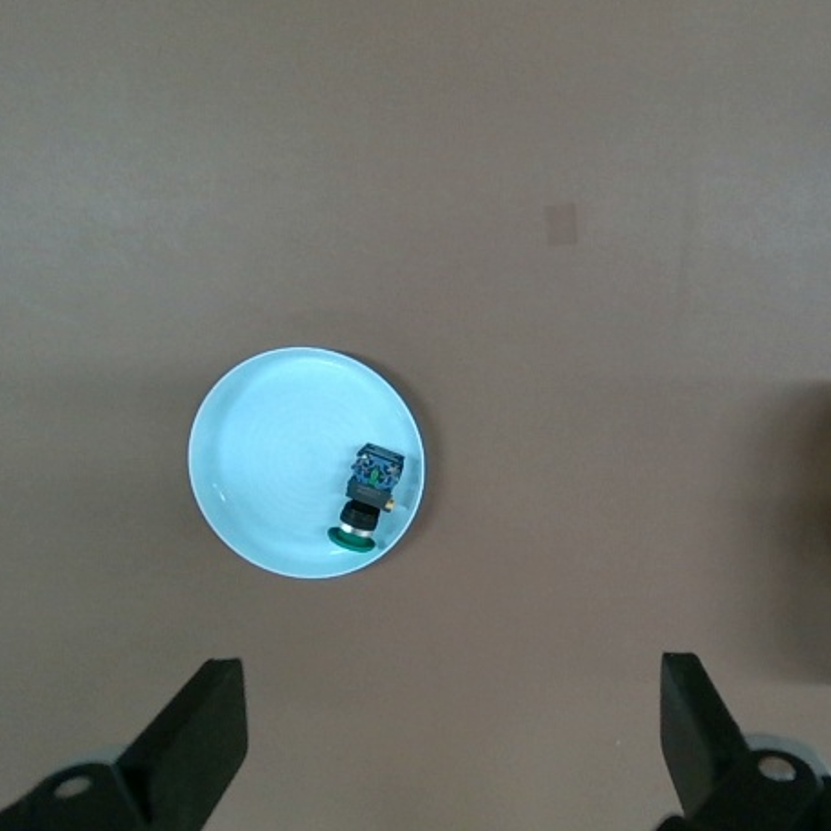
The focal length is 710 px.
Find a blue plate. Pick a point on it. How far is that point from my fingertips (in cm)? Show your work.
Where the fingertips would meet: at (458, 668), depth ≈ 16.4 cm
Blue plate: at (284, 422), depth ≈ 55.4 cm
Ahead = object depth − fingertip depth = 55.4 − 16.4 = 39.0 cm
Right of the fingertips ≈ -16.1 cm
Down from the fingertips ≈ -4.6 cm
Total distance = √(ahead² + right² + down²) = √(39.0² + (-16.1)² + (-4.6)²) = 42.4 cm
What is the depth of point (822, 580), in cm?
56.6
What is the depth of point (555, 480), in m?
0.56
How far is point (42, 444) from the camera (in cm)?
56.1
